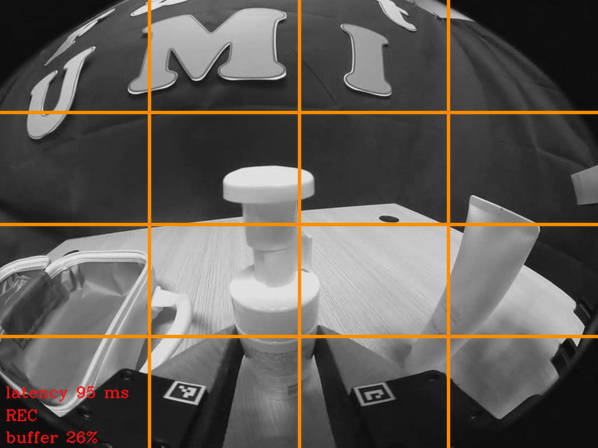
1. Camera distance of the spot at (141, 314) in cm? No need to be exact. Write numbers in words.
Eighteen centimetres.
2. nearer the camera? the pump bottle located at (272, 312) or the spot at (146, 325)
The pump bottle located at (272, 312).
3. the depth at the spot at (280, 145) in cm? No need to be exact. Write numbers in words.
Fifty-three centimetres.
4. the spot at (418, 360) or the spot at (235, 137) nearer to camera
The spot at (418, 360).
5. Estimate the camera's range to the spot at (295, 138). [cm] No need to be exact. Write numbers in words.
Fifty-three centimetres.
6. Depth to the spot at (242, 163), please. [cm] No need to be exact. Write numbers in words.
Fifty-three centimetres.
